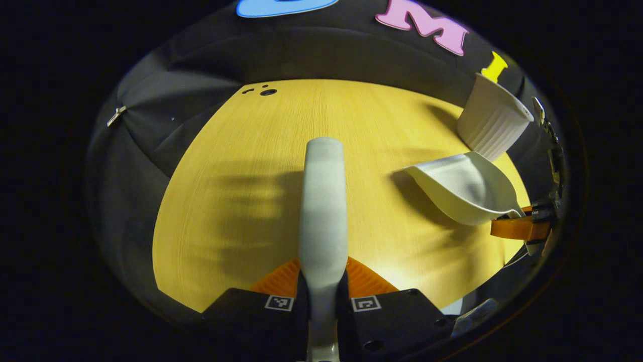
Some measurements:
1. Does point x=205, y=90 appear closer to the camera than point x=335, y=249 in this picture? Reply YES or NO.
NO.
2. Does point x=198, y=119 appear closer to the camera than point x=292, y=208 in this picture? Reply YES or NO.
NO.
3. Does point x=341, y=296 appear closer to the camera than point x=356, y=225 in this picture? Reply YES or NO.
YES.
4. Would you say point x=266, y=198 lies more than 0.33 metres from where the camera is? Reply YES or NO.
NO.
5. I want to know how far point x=341, y=296 is from point x=356, y=225. Report lengths in m. Leave out the unit.
0.116
